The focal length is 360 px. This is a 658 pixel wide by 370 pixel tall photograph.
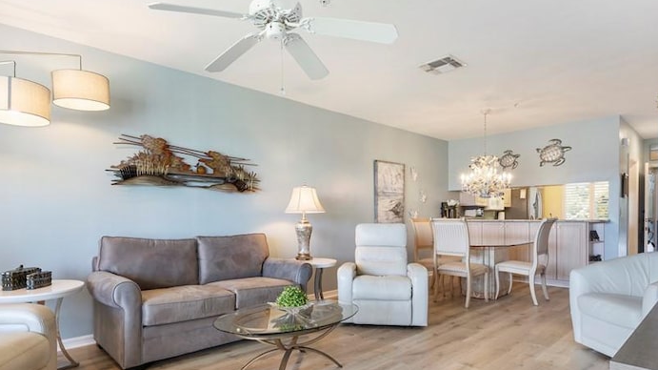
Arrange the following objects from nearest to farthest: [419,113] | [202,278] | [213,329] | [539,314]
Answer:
[213,329]
[202,278]
[539,314]
[419,113]

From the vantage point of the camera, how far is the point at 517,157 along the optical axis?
679cm

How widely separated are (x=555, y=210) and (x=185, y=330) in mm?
7183

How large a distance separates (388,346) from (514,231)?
13.4 feet

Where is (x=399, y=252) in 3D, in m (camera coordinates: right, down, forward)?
(0.75, 0.75, 3.99)

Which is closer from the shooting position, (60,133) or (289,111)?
(60,133)

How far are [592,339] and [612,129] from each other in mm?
4247

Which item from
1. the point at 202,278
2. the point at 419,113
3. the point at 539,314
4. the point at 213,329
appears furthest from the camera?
the point at 419,113

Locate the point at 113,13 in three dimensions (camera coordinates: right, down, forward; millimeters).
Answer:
(-1600, -1247, 2661)

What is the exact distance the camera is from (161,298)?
2517mm

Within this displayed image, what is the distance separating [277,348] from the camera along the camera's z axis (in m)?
2.36

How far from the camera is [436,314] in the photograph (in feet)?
13.3

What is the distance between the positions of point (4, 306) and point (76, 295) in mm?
1186

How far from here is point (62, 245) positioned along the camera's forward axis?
2870 millimetres

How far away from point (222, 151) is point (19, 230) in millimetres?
1974

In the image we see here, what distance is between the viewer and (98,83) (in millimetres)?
2626

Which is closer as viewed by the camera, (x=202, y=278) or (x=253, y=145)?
(x=202, y=278)

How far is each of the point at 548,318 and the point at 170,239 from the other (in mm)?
3935

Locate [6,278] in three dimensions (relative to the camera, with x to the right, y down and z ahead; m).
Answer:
(-2.13, 0.62, 2.17)

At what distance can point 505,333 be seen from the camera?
3.37 meters

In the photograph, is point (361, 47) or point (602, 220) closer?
point (361, 47)

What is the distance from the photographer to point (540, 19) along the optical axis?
9.77ft

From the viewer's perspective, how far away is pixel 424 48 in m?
3.40
